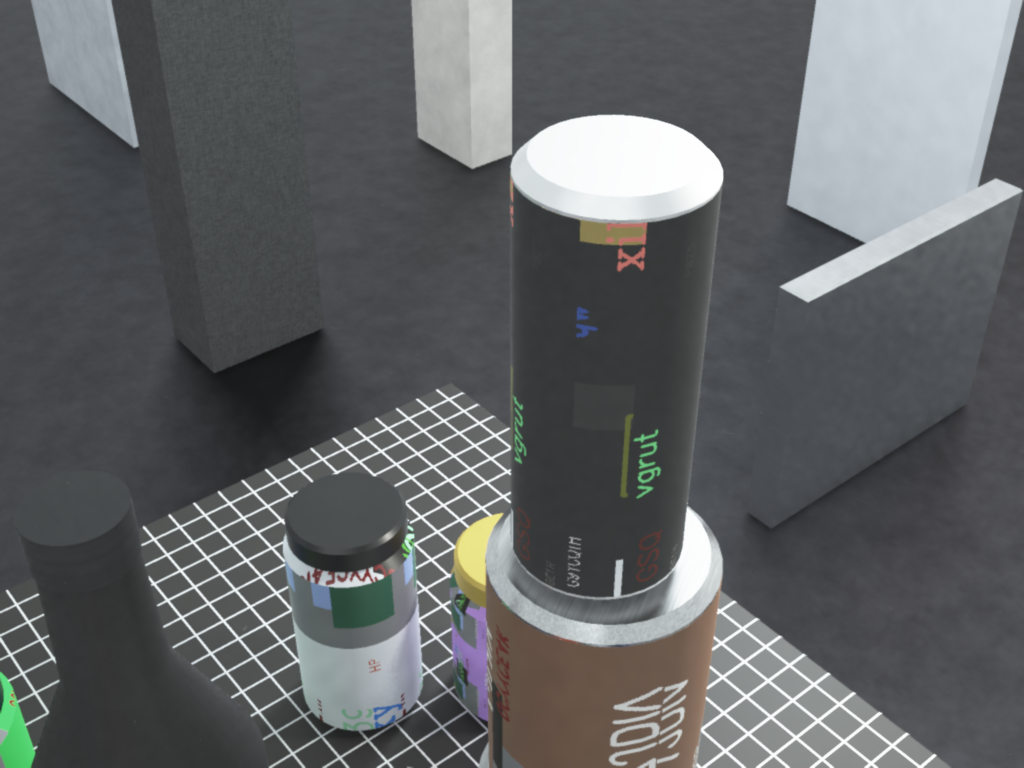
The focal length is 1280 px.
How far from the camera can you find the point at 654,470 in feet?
1.146

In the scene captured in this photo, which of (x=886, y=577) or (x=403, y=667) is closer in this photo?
(x=403, y=667)

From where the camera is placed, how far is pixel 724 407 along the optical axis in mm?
2315

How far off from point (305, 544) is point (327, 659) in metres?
0.070

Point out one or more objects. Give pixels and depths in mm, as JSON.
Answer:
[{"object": "can", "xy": [607, 347], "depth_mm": 321}]

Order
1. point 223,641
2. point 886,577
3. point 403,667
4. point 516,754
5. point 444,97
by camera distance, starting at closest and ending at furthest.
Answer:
1. point 516,754
2. point 403,667
3. point 223,641
4. point 886,577
5. point 444,97

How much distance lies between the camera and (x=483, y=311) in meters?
2.570

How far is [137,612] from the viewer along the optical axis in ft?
1.165

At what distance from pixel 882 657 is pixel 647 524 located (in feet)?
5.246

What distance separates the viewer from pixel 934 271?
1.997 metres

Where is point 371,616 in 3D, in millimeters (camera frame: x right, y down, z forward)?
(-66, 109, 600)

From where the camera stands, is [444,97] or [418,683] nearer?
[418,683]

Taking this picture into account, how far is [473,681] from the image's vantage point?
63.9 cm

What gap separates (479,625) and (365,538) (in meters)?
0.074

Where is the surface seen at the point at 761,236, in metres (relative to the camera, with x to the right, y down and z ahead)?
(0.547, -0.324, 2.811)

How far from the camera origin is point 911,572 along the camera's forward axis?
1.978 meters

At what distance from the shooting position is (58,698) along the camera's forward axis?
0.375 metres

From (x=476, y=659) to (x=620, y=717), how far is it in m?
0.245
